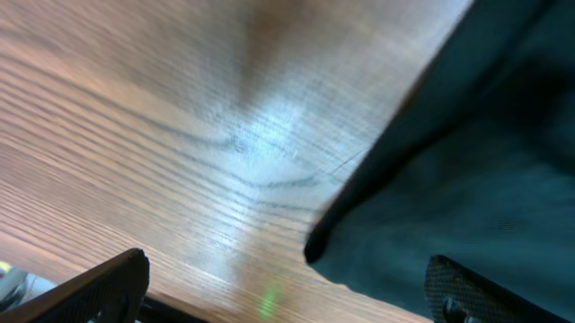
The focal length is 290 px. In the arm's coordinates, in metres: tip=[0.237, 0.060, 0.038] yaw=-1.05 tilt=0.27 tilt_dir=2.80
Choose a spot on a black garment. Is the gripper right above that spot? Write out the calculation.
Black garment: pixel (458, 193)
Spot straight below the gripper: (308, 178)
Gap right in the picture ≈ 0.062 m
Gap up in the picture ≈ 0.004 m
Picture right, in the arm's axes = (cos(yaw), sin(yaw)) = (cos(-1.05), sin(-1.05)) = (0.498, -0.867)
Picture up, in the arm's axes = (-sin(yaw), cos(yaw)) = (0.867, 0.498)
Move = gap right · picture right + gap up · picture up = 0.062 · (0.498, -0.867) + 0.004 · (0.867, 0.498) = (0.034, -0.052) m
Goal = tip + move = (0.237, 0.060) + (0.034, -0.052) = (0.271, 0.008) m
Distance to move = √(0.034² + (-0.052)²) = 0.062 m
Lined up (within 0.02 m)? 0.062 ≥ 0.02, so no
